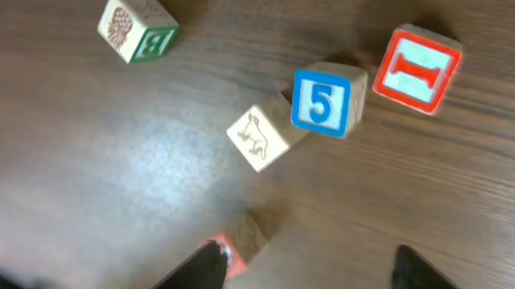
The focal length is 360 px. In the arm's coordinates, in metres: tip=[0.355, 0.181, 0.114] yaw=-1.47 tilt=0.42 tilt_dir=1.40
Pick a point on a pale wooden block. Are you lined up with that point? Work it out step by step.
Pale wooden block: at (262, 133)
Spot straight below the gripper: (394, 129)
Error right in the picture ≈ -0.066 m
Error up in the picture ≈ -0.002 m
Picture right, in the arm's axes = (cos(yaw), sin(yaw)) = (cos(-1.47), sin(-1.47)) = (0.101, -0.995)
Picture up, in the arm's axes = (-sin(yaw), cos(yaw)) = (0.995, 0.101)
Move = error right × picture right + error up × picture up = -0.066 × (0.101, -0.995) + (-0.002) × (0.995, 0.101) = (-0.009, 0.065) m
Target = tip + move = (0.355, 0.181) + (-0.009, 0.065) = (0.346, 0.246) m
Length of the move = √((-0.009)² + 0.065²) = 0.066 m
Lined up (within 0.02 m)? 0.066 ≥ 0.02, so no
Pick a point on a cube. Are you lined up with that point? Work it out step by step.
Cube: at (138, 28)
Spot straight below the gripper: (394, 129)
Error right in the picture ≈ -0.146 m
Error up in the picture ≈ 0.052 m
Picture right, in the arm's axes = (cos(yaw), sin(yaw)) = (cos(-1.47), sin(-1.47)) = (0.101, -0.995)
Picture up, in the arm's axes = (-sin(yaw), cos(yaw)) = (0.995, 0.101)
Move = error right × picture right + error up × picture up = -0.146 × (0.101, -0.995) + 0.052 × (0.995, 0.101) = (0.037, 0.151) m
Target = tip + move = (0.355, 0.181) + (0.037, 0.151) = (0.392, 0.332) m
Length of the move = √(0.037² + 0.151²) = 0.155 m
Lined up (within 0.02 m)? 0.155 ≥ 0.02, so no
